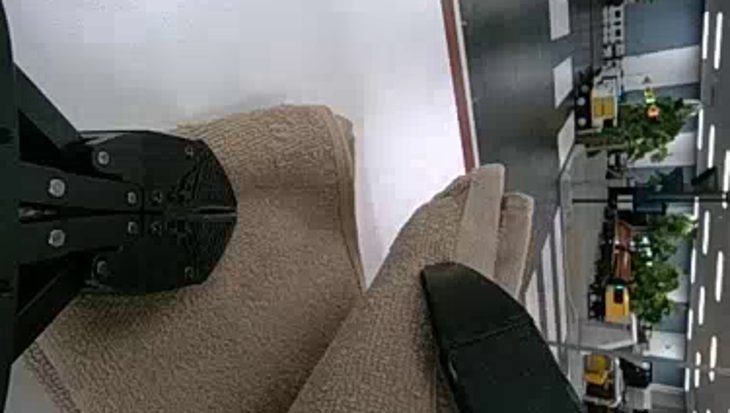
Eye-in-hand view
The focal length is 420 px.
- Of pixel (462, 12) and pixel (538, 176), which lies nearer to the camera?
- pixel (462, 12)
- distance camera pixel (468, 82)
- 9.0 feet
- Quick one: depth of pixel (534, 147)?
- 13.9 feet
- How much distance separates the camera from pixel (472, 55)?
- 9.1 feet
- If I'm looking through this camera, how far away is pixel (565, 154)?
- 18.7 feet
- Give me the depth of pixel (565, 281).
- 18.7 feet
